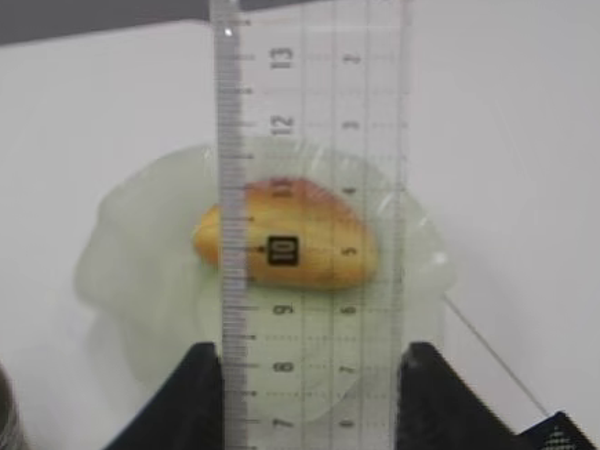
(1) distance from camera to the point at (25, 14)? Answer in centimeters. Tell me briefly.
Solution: The point at (25, 14) is at a depth of 95.4 centimeters.
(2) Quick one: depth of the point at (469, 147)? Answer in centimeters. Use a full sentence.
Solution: Relative to the camera, the point at (469, 147) sits at a depth of 59.2 centimeters.
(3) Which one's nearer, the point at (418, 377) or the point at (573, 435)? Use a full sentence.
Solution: Weighing the point at (418, 377) against the point at (573, 435) for camera distance, the nearer is the point at (418, 377).
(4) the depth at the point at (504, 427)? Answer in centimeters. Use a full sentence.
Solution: The point at (504, 427) appears at a camera distance of 8.9 centimeters.
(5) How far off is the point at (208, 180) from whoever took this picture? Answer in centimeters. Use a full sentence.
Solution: In camera coordinates, the point at (208, 180) has a depth of 46.2 centimeters.
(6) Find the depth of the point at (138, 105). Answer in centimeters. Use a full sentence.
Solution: The camera is separated from the point at (138, 105) by 59.8 centimeters.
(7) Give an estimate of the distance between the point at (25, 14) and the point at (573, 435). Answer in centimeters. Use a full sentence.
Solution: Measured in 3D, the distance from the point at (25, 14) to the point at (573, 435) is 92.1 centimeters.
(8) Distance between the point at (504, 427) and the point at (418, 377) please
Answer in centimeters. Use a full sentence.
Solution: In the real scene, the point at (504, 427) and the point at (418, 377) are separated by 1.7 centimeters, point to point.
